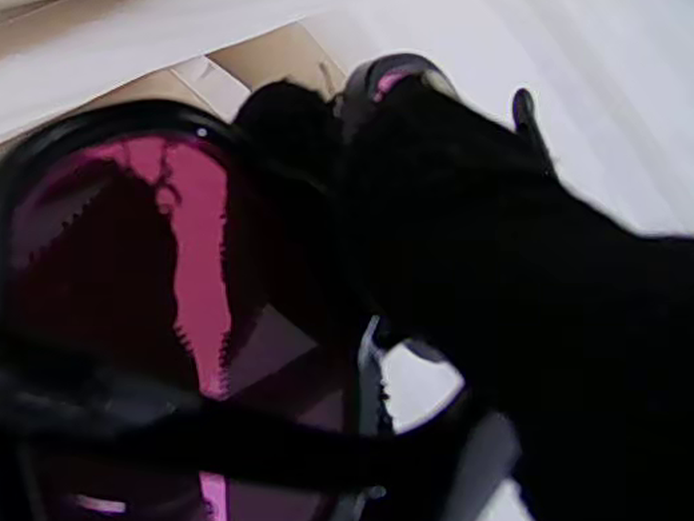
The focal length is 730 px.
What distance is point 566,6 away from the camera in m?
0.73

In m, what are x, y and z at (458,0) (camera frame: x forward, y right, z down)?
(0.651, 0.092, -0.223)

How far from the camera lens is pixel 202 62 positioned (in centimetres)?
47.5

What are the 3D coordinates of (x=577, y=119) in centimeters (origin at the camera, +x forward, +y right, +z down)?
(67.3, 18.7, -12.1)

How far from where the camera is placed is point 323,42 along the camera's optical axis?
54.6 cm

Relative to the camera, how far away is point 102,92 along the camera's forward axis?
42.1 centimetres

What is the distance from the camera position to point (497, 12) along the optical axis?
26.46 inches

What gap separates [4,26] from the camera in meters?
0.40

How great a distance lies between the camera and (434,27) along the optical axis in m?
0.62

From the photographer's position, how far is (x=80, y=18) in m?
0.43

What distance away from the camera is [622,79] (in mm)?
731

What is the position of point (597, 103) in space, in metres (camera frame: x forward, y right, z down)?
(0.695, 0.210, -0.139)
